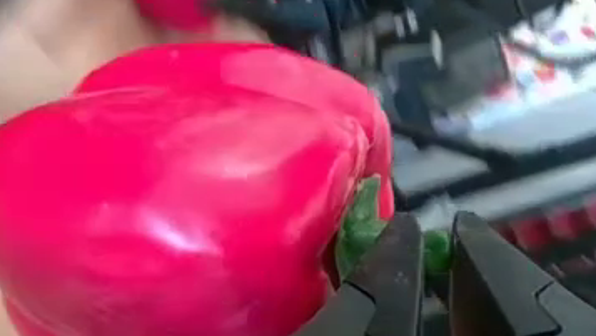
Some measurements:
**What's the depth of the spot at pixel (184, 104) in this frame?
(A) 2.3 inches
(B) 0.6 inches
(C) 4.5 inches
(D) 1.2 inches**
C

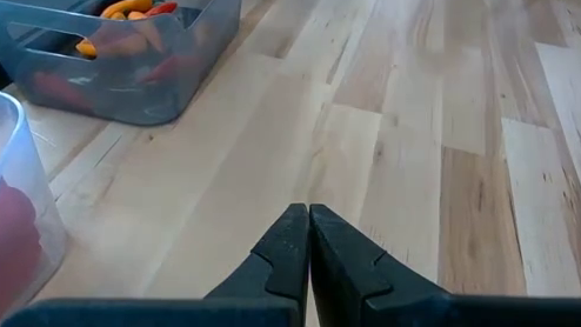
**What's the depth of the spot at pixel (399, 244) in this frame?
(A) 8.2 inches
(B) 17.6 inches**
A

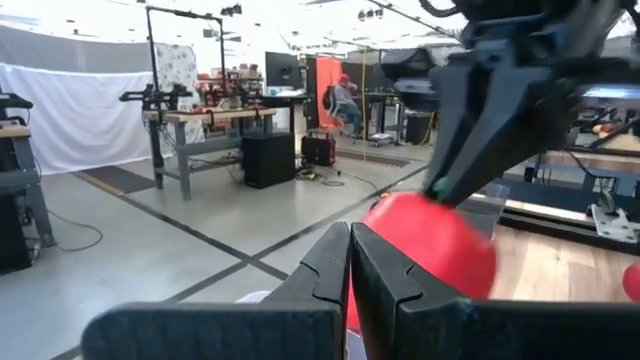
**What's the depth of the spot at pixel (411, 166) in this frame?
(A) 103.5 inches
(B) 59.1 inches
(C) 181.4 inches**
C

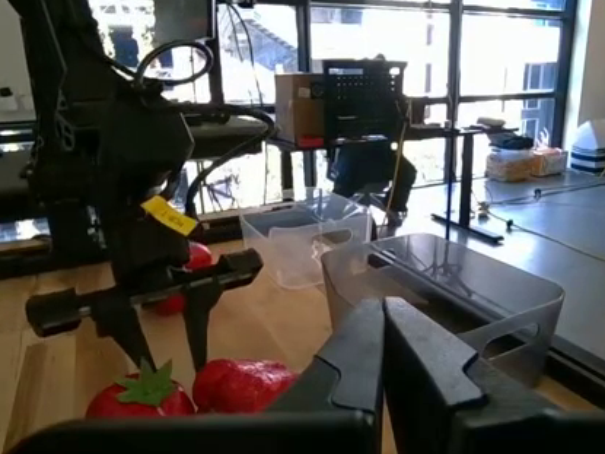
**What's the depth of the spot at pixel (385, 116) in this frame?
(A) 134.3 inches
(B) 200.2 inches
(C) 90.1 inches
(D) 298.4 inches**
C

